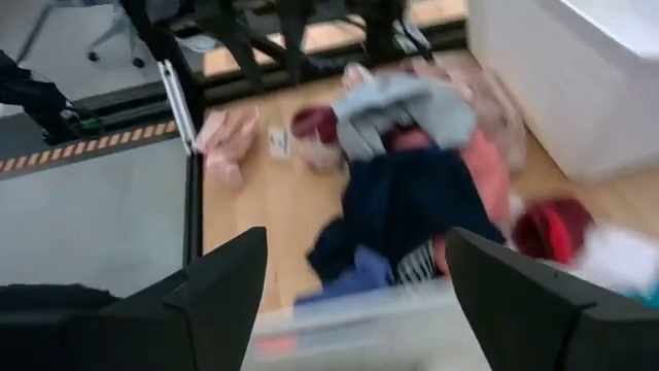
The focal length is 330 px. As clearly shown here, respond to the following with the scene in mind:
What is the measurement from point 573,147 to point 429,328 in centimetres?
30.8

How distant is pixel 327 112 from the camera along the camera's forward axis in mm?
460

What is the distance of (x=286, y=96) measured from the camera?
61.7 cm

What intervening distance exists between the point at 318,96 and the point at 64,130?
468 mm

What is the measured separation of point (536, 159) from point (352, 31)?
17.37 inches

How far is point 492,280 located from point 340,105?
0.377m

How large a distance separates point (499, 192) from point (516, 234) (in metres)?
0.053

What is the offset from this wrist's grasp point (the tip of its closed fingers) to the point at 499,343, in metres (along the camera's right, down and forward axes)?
(0.031, 0.019, -0.029)

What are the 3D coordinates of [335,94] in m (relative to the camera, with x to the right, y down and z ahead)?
(0.011, -0.164, 0.601)

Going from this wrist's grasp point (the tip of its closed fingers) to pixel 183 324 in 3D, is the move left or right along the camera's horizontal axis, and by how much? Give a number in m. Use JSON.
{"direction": "left", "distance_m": 0.034}

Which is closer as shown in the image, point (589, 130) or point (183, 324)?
point (183, 324)

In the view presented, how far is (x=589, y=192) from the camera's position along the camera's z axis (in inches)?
17.29

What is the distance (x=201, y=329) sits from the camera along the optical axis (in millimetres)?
61

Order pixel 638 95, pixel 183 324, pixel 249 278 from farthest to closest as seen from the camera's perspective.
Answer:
pixel 638 95 > pixel 249 278 > pixel 183 324

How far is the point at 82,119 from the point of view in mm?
623

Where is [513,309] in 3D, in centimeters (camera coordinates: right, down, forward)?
(4.2, 2.8, 7.5)

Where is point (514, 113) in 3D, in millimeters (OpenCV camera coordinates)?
(264, -103, 476)

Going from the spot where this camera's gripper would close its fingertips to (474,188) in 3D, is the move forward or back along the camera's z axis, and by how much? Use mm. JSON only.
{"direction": "forward", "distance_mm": 247}

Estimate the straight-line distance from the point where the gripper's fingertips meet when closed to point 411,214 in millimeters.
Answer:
256

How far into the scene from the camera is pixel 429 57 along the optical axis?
2.020ft

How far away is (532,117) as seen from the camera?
0.470 metres

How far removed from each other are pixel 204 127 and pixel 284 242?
262 millimetres

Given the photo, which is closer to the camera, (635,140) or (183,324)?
(183,324)

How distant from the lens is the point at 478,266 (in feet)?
0.290

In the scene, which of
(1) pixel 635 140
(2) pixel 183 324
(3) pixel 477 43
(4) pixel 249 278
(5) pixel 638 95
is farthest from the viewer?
(3) pixel 477 43

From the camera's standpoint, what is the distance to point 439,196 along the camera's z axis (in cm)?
34.8

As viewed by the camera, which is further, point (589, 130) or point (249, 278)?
point (589, 130)
